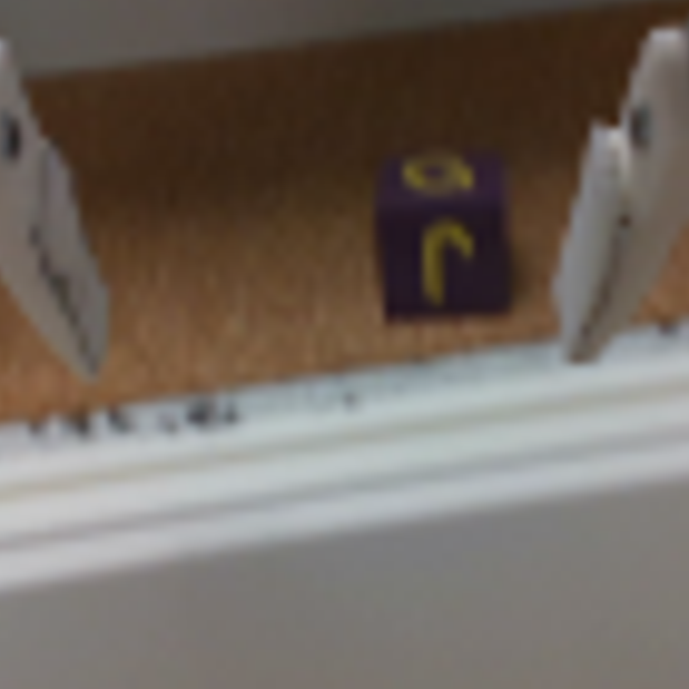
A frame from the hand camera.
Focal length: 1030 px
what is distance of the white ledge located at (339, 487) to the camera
About 24.9 cm from the camera.
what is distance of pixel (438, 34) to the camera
About 52.9 cm from the camera.
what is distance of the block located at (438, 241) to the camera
About 26.6 cm from the camera.
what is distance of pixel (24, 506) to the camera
About 25.3 cm from the camera.
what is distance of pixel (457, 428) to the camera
About 26.3 cm from the camera.
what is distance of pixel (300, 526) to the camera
About 24.1 cm from the camera.
